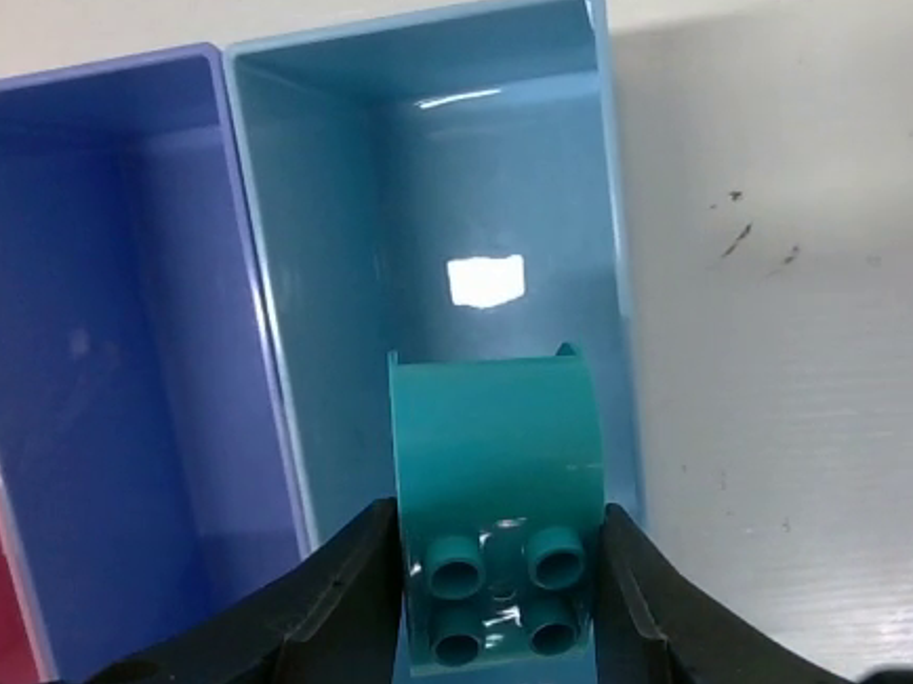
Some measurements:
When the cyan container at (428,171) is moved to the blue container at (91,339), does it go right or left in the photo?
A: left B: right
A: left
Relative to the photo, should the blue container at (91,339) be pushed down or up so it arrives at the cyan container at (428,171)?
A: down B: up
B: up
